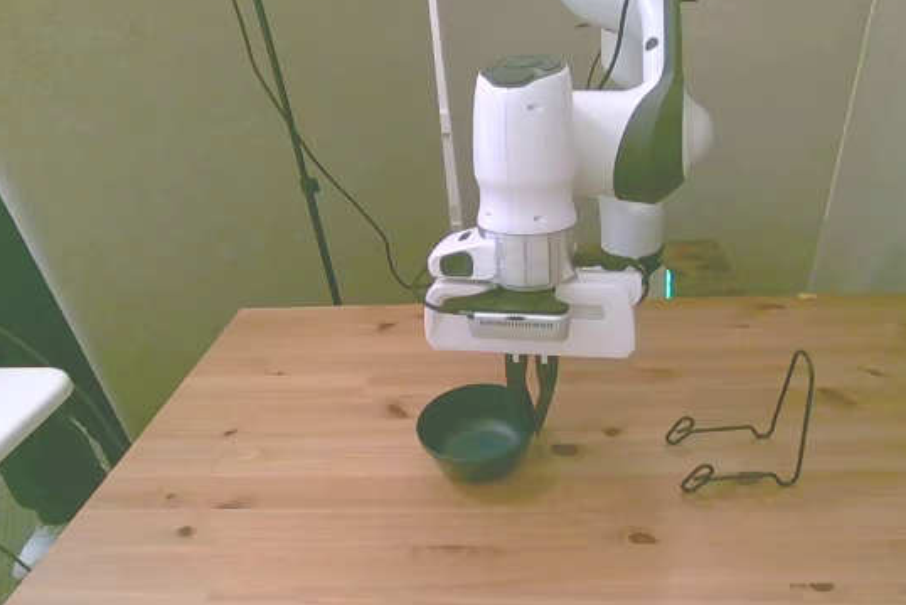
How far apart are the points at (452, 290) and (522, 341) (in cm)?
8.0
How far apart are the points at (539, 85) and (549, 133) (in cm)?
3.6
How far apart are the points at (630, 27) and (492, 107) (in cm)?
25.1
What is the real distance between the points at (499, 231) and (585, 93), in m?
0.159
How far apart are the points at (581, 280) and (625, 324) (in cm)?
5.6
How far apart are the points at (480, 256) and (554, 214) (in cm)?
7.3
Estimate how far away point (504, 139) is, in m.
0.514
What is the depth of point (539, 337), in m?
0.614
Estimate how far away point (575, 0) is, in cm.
69.1
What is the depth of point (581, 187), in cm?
60.8
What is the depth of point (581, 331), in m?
0.604
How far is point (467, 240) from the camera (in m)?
0.595
